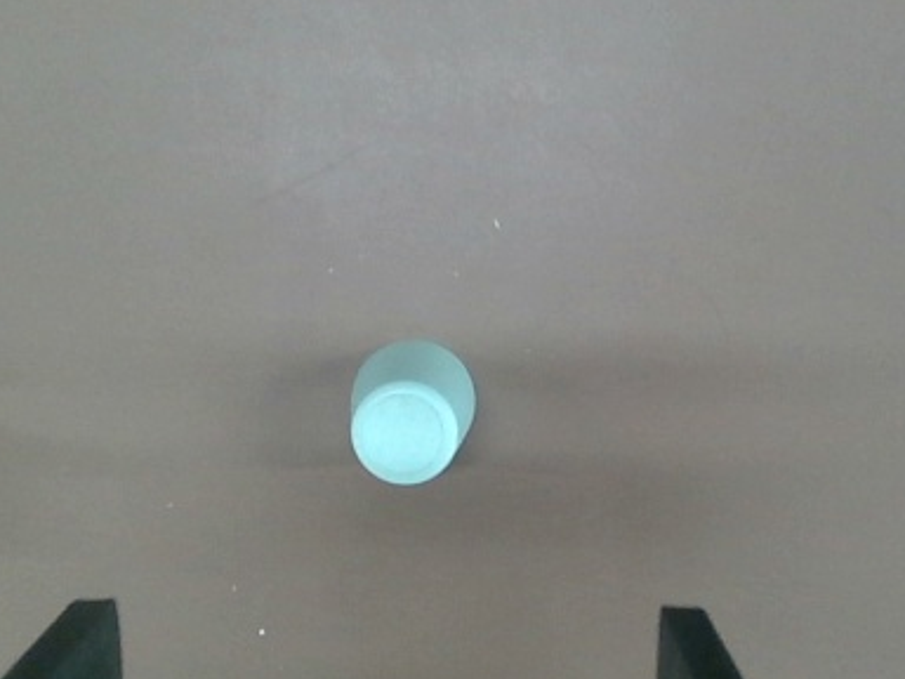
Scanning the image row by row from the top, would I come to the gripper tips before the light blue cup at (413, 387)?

no

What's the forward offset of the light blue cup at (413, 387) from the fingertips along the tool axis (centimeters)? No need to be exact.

31

